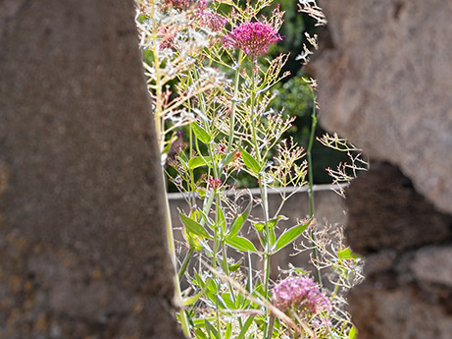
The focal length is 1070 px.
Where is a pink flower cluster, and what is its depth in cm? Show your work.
Location: (300, 297)
Endpoints: (273, 290), (330, 304)
Size in pixels = sqrt((330 - 273)^2 + (304 - 290)^2) = 59 px
True size ≈ 5.8 cm
Depth = focal length * true size / size in pixels = 1070 * 5.8 / 59 = 105.2 cm
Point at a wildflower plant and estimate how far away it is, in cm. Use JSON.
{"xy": [223, 216], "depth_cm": 121.5}
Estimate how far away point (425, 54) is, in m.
0.835
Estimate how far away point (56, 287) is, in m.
0.865
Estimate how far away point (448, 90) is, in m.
0.827
